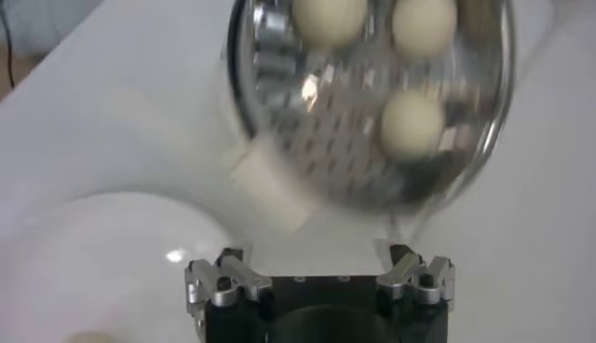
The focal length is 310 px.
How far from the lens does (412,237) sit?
1.905ft

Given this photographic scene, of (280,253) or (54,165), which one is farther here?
(280,253)

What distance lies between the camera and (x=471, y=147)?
345mm

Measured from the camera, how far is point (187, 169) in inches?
16.34

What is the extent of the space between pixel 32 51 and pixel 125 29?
61.4cm

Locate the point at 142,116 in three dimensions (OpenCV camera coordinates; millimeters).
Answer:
(-201, -77, 386)

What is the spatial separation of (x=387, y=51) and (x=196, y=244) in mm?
342

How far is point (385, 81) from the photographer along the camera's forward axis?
330mm

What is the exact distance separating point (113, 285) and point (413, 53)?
1.491 feet

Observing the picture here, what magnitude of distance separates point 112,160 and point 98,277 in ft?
0.48

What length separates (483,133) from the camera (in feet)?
1.13

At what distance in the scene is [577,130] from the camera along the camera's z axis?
1.742ft

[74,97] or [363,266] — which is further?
[363,266]

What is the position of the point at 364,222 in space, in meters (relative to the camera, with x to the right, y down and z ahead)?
(0.113, 0.079, 0.539)

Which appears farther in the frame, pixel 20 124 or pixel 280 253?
pixel 280 253

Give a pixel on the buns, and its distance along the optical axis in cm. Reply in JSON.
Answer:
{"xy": [412, 123], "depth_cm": 31.8}

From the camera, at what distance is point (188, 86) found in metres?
0.40

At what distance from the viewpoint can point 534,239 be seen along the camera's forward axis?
48.2 cm
